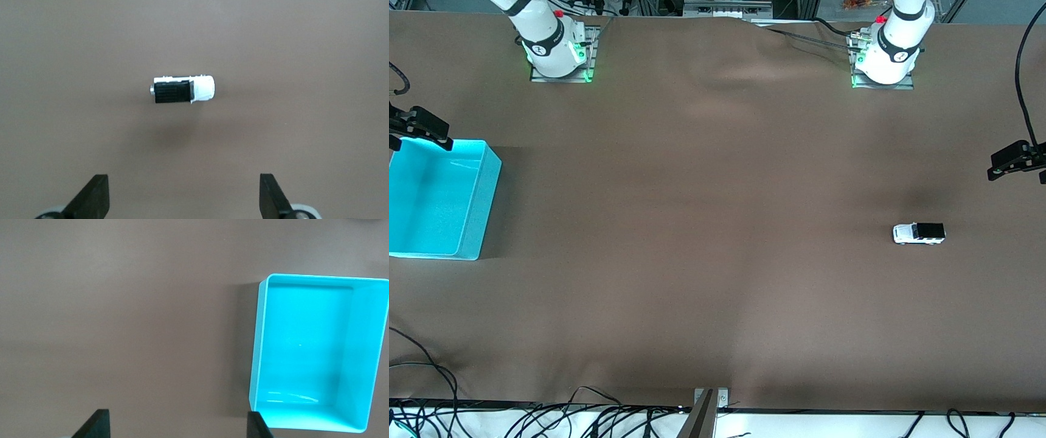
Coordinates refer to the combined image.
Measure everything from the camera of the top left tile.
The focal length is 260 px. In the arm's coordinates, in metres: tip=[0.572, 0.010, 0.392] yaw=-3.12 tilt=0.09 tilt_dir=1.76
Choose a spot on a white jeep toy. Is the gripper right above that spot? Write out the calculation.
White jeep toy: at (184, 89)
Going straight down, the gripper lands at: (193, 82)
Offset right in the picture ≈ -0.018 m
Offset up in the picture ≈ -0.012 m
Picture right, in the arm's axes = (cos(yaw), sin(yaw)) = (cos(-3.12), sin(-3.12)) = (-1.000, -0.022)
Picture up, in the arm's axes = (-sin(yaw), cos(yaw)) = (0.022, -1.000)
Move = offset right × picture right + offset up × picture up = -0.018 × (-1.000, -0.022) + (-0.012) × (0.022, -1.000) = (0.018, 0.012) m
Goal = tip + move = (0.572, 0.010) + (0.018, 0.012) = (0.590, 0.022) m
Length of the move = √(0.018² + 0.012²) = 0.022 m
Lined up (within 0.02 m)? 0.022 ≥ 0.02, so no
